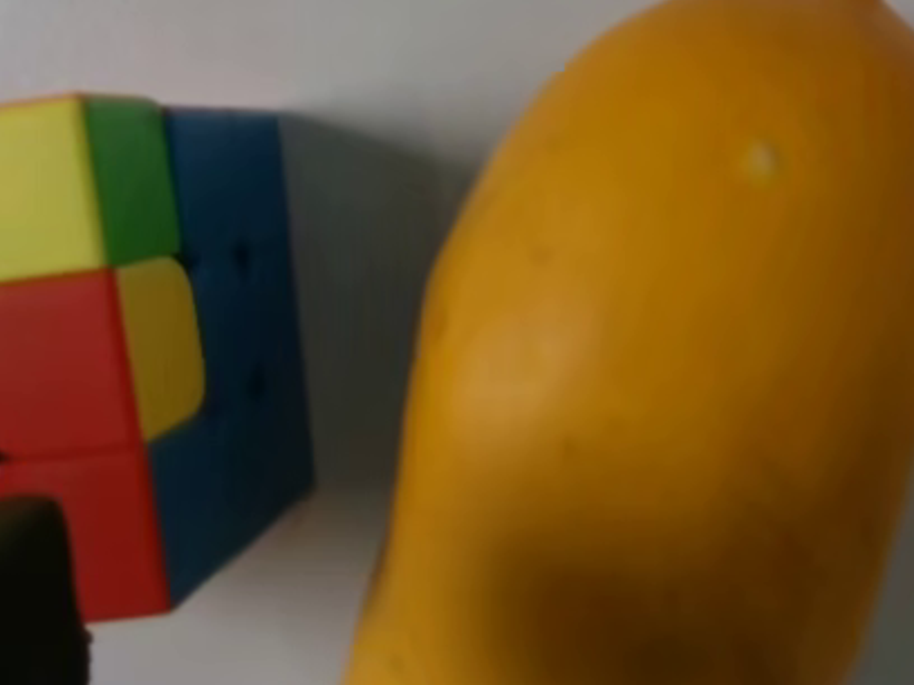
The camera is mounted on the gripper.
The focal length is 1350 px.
State the gripper-frame displacement from the fingertips to the cube at x=50, y=189. Report lengths in millimetres.
57mm to the left, 20mm up and 31mm forward, gripper frame.

